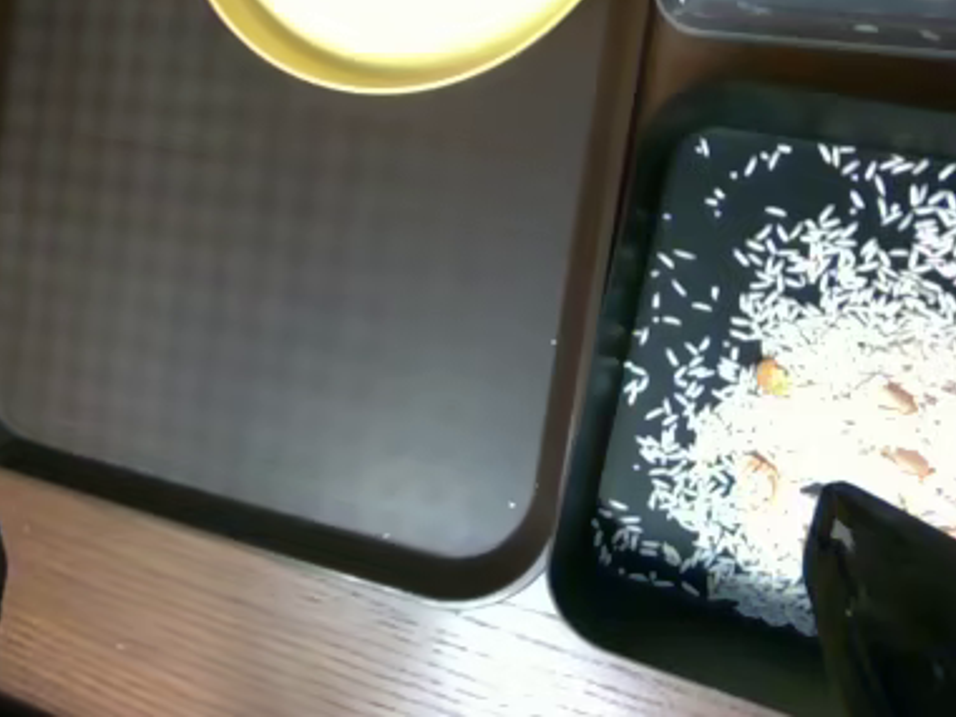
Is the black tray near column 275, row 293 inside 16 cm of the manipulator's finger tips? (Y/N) N.
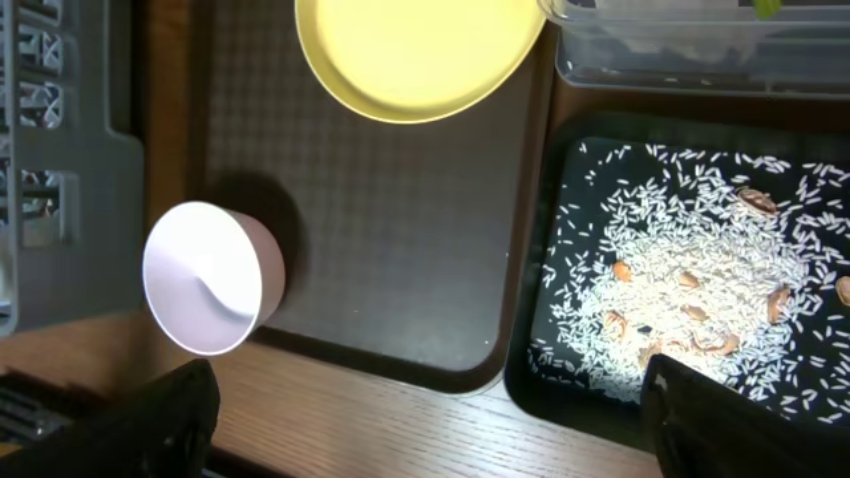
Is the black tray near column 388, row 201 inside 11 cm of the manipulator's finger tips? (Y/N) N.
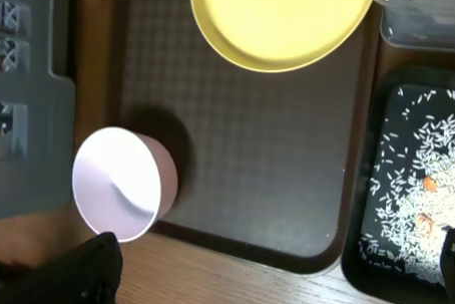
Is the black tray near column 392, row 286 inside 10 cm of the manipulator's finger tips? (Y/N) N.
